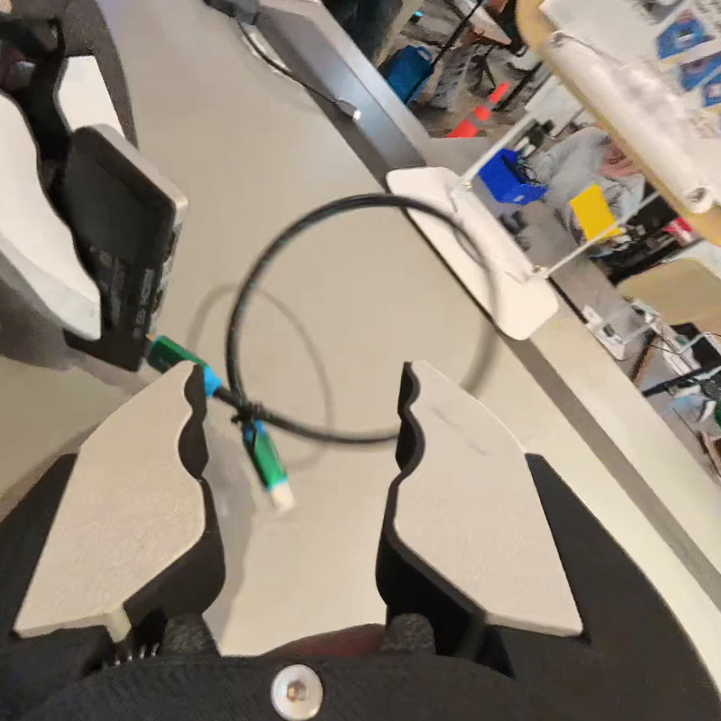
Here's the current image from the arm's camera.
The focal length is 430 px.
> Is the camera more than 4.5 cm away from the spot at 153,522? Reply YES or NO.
YES
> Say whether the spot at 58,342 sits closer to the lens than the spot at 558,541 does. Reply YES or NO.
NO
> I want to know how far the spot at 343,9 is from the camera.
284.8 cm
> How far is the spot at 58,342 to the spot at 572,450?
41.6 cm
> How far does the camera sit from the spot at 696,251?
237.8 cm
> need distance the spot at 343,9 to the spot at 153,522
351.9 cm
